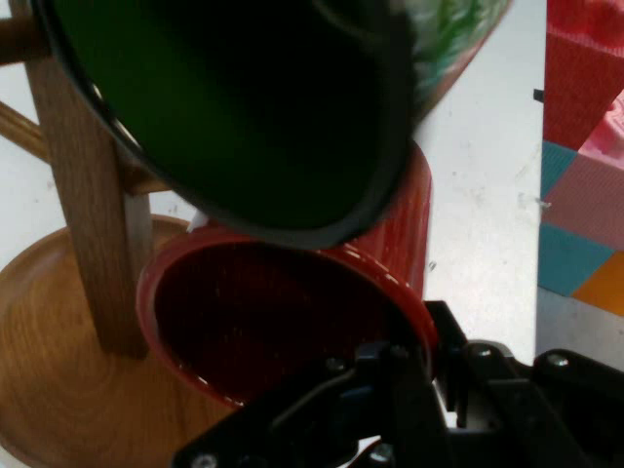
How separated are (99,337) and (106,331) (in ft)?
0.04

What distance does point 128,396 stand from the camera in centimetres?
29.1

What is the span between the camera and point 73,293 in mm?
311

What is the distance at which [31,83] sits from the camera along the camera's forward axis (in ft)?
0.53

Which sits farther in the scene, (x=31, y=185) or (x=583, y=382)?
(x=31, y=185)

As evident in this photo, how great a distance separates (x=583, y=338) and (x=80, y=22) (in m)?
1.13

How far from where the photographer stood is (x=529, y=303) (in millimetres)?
371

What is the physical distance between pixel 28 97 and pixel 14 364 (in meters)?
0.20

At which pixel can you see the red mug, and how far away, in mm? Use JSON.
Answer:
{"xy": [292, 322], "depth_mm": 219}

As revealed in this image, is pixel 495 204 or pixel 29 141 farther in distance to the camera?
pixel 495 204

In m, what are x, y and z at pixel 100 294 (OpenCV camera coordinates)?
(-0.091, 0.027, 0.254)

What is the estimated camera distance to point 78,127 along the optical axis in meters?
0.17

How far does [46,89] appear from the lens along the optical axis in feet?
0.53

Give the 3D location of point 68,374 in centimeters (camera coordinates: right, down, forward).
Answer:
(-11.9, 6.9, 29.0)

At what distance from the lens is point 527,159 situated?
0.45m

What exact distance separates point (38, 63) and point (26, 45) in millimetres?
12

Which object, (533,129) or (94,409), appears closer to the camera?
(94,409)

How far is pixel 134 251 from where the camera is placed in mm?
232
